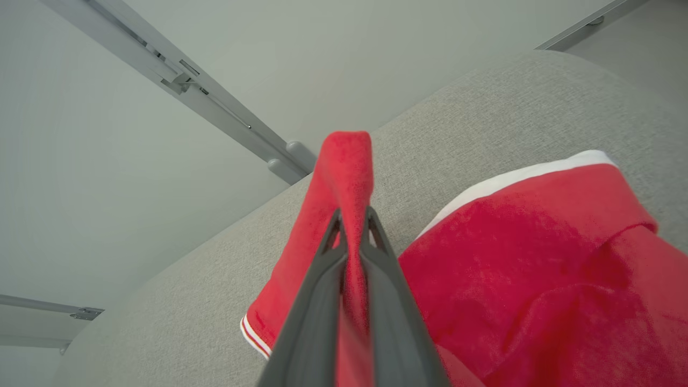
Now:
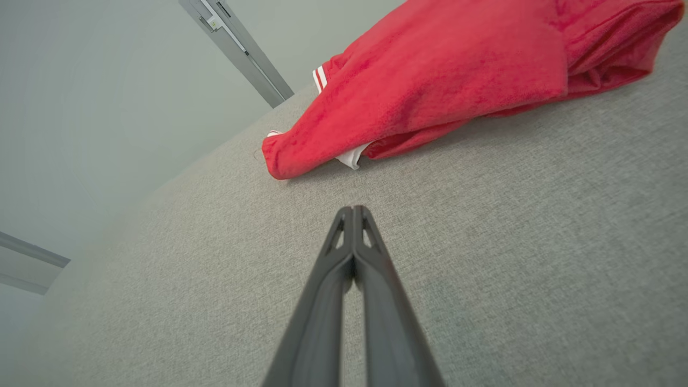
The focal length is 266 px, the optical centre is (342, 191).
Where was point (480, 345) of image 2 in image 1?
out of view
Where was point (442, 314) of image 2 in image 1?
out of view
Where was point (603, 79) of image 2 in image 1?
out of view
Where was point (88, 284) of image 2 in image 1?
out of view
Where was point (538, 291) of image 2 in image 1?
out of view
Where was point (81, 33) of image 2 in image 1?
out of view
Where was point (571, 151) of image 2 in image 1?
out of view
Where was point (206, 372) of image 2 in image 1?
out of view
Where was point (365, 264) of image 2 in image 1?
on the gripper
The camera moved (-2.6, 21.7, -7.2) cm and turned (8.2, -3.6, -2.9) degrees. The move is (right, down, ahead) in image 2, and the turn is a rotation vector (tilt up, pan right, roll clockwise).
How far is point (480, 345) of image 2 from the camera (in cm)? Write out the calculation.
In image 1: out of view, so can't triangulate
Depth by eye ≈ 12.2 cm
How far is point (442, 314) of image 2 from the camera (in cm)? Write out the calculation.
In image 1: out of view, so can't triangulate
Depth by eye ≈ 13.4 cm
